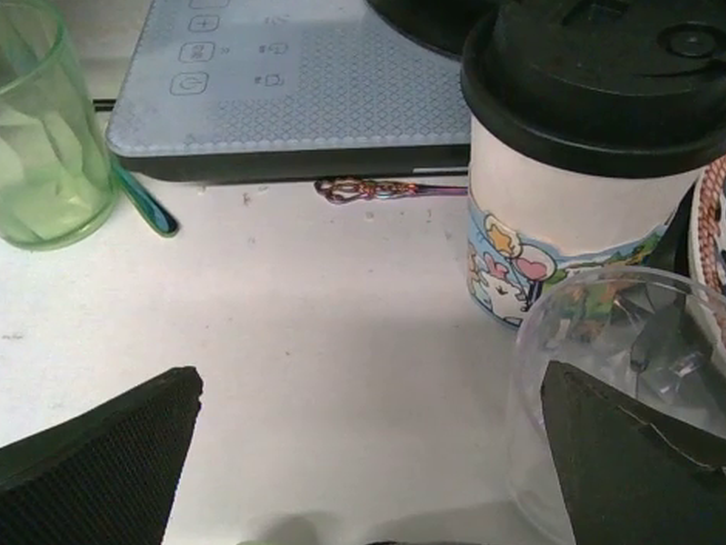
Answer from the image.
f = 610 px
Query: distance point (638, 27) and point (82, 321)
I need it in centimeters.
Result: 24.2
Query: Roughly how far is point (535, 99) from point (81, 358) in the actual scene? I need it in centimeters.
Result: 20.7
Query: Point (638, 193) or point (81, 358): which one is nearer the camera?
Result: point (638, 193)
